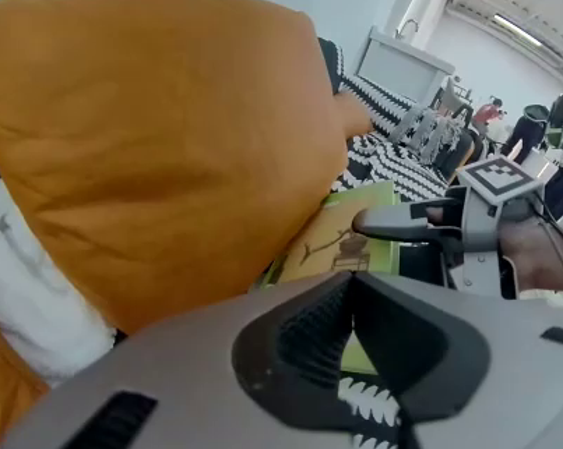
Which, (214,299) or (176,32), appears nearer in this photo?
(176,32)

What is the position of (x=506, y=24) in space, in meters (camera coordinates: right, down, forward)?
(4.053, -3.653, 1.286)

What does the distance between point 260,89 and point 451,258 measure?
0.28 metres

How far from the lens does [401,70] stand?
787 millimetres

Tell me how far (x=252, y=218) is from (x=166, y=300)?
4.80 inches

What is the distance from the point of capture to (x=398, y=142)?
63.7cm

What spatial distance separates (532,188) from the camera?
9.5 centimetres

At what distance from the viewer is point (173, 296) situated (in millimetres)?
212

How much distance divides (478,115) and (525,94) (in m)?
1.33

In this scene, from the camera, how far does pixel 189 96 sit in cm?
18.5

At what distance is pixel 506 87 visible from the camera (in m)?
2.15

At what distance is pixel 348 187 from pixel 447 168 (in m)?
0.47

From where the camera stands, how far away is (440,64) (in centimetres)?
65.0

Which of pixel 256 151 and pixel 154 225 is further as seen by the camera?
pixel 256 151

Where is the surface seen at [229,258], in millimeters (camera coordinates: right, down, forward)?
(-57, 38, 248)

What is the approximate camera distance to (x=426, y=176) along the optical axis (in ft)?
1.86
